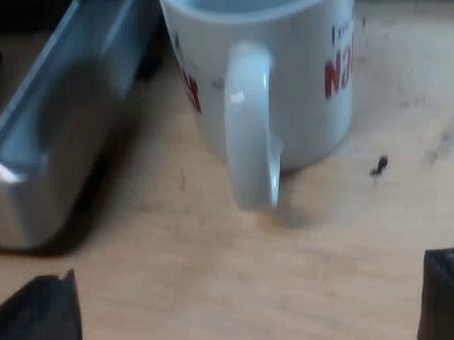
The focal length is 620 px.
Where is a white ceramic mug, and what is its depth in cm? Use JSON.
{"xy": [296, 89], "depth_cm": 25.8}
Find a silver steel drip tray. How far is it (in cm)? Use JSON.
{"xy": [53, 140], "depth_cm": 26.5}
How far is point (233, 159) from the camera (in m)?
0.235
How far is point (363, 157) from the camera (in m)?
0.300
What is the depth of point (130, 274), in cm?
27.5
